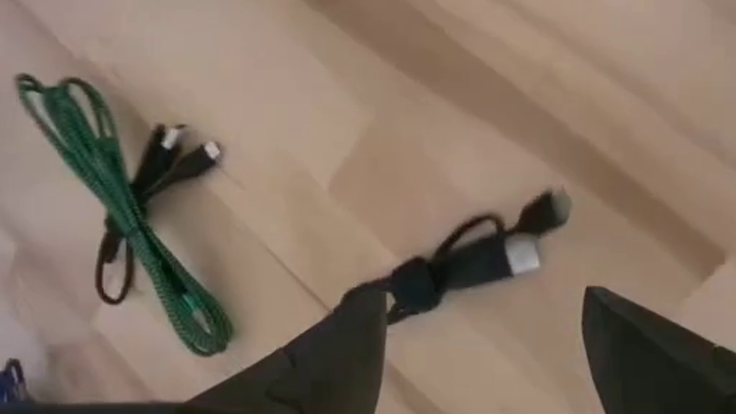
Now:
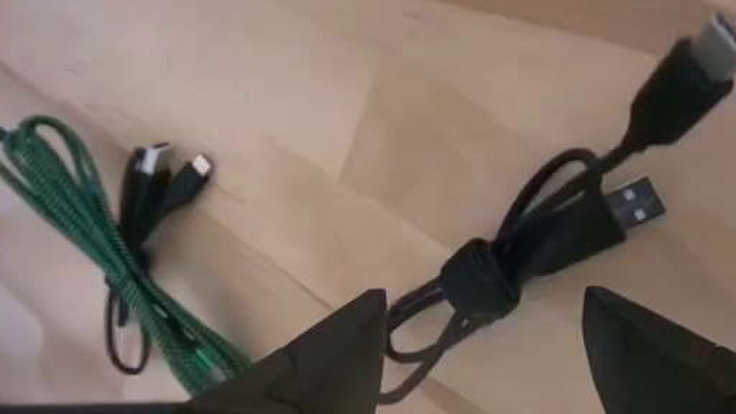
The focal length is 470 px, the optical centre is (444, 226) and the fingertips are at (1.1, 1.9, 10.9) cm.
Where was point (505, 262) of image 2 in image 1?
[435, 277]
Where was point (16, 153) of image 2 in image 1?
[54, 110]
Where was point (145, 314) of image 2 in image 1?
[148, 262]
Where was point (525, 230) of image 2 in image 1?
[450, 259]
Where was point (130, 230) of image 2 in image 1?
[140, 189]
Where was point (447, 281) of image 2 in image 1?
[395, 280]
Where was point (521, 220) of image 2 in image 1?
[449, 251]
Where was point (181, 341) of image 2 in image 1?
[175, 286]
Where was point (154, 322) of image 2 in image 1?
[154, 270]
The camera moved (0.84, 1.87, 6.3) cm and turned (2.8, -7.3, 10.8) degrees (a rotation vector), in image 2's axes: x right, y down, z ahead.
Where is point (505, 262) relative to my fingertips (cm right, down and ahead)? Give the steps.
In image 1: (435, 277)
Lens distortion: small
With the camera's turn undone = (435, 277) rotated by (-2.8, 7.3, -10.8) degrees = (507, 296)
Shift in y = 296 - 262 = 34 px
Pixels from centre = 296 - 226 = 70 px
Depth = (focal length × move down - pixels from centre × move ahead) / shift = (470 × 1.87 - 70 × 6.3) / 34 = (878.9 - 441) / 34 = 437.9 / 34 = 12.9 cm
Right of the camera = (x - centre x) × depth / focal length = (505 - 444) × 12.9 / 470 = 1.7 cm
Down from the camera = (y - centre y) × depth / focal length = (262 - 226) × 12.9 / 470 = 1.0 cm
Offset = (right, down, depth) - fingertips = (1.7, 1.0, 12.9) - (1.1, 1.9, 10.9) = (0.6, -0.9, 2.0) cm
Between the fingers? no
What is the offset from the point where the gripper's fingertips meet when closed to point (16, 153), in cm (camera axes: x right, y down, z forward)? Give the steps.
In image 1: (54, 110)
Lens distortion: small
With the camera's turn undone = (54, 110) rotated by (-2.8, 7.3, -10.8) degrees = (137, 206)
Shift in x = 137 - 16 = 121 px
Pixels from centre = 137 - 444 = -307 px
Depth = (focal length × move right - pixels from centre × move ahead) / shift = (470 × 0.84 - (-307) × 6.3) / 121 = (394.8 - (-1934.1)) / 121 = 2328.9 / 121 = 19.2 cm
Right of the camera ≈ -17.7 cm
Down from the camera ≈ -3.0 cm
Offset = (right, down, depth) - fingertips = (-17.7, -3.0, 19.2) - (1.1, 1.9, 10.9) = (-18.8, -4.9, 8.3) cm
Between the fingers? no
